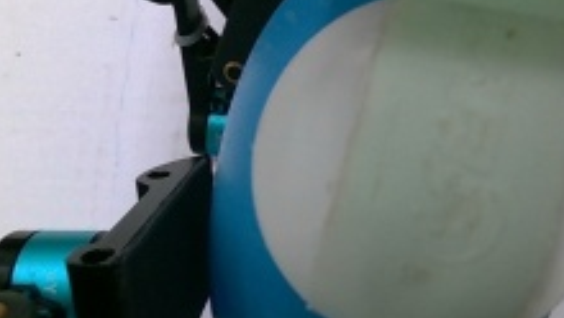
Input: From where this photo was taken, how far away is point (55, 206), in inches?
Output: About 13.5 inches.
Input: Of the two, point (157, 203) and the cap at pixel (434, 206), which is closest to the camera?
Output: The cap at pixel (434, 206).
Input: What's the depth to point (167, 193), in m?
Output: About 0.093 meters.
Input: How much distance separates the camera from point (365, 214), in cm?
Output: About 6.1 centimeters.
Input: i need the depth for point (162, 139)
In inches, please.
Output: About 13.2 inches.
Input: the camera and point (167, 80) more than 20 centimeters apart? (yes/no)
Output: Yes.
